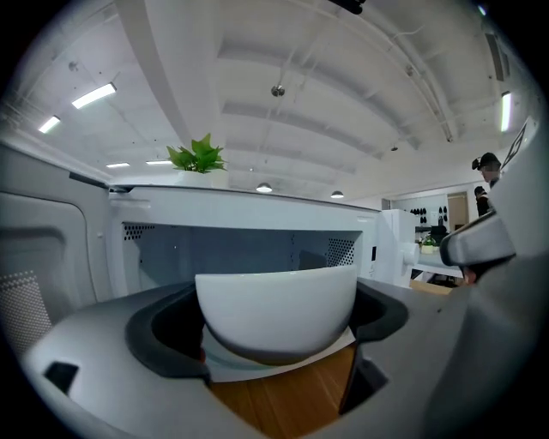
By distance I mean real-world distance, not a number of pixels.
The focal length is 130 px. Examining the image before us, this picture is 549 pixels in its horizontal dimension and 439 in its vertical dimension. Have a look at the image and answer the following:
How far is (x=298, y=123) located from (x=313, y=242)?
12.497ft

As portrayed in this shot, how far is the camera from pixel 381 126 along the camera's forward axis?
250.3cm

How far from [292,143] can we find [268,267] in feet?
14.030

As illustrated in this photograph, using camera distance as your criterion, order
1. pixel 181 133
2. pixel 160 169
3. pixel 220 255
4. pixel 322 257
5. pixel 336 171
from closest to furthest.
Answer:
pixel 322 257 < pixel 220 255 < pixel 181 133 < pixel 160 169 < pixel 336 171

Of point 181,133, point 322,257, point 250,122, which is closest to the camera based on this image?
point 322,257

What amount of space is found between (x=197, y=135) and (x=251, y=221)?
237.1 centimetres

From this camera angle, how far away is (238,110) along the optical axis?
2528 millimetres

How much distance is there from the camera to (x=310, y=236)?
302 millimetres

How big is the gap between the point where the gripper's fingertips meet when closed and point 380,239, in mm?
172

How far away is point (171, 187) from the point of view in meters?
0.093

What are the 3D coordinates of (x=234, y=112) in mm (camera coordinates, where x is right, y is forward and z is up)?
(-966, 2544, 2609)

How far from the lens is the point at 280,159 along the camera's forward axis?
4.425 metres

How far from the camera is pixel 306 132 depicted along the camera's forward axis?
10.598ft

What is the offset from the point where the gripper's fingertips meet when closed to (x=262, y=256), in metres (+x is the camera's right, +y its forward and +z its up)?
(-0.042, 0.264, -0.057)

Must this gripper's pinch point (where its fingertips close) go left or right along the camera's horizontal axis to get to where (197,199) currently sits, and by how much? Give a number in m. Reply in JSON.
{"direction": "left", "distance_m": 0.073}

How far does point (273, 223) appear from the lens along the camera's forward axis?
4.68 inches

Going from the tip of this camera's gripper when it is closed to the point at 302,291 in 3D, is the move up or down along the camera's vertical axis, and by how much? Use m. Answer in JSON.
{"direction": "up", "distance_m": 0.018}

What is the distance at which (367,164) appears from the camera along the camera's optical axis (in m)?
4.481

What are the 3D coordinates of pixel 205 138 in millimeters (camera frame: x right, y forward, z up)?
(-101, 158, 119)

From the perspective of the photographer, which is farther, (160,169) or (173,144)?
(160,169)

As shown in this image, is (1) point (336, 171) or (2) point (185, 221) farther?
(1) point (336, 171)

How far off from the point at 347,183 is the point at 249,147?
14.991 feet

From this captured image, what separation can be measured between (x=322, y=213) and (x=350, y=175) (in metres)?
6.524

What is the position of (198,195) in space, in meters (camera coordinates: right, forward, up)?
(-0.065, 0.100, 0.021)

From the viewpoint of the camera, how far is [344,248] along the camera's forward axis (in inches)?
7.68

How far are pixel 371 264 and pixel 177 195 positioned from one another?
0.261 metres

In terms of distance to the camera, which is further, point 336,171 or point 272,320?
point 336,171
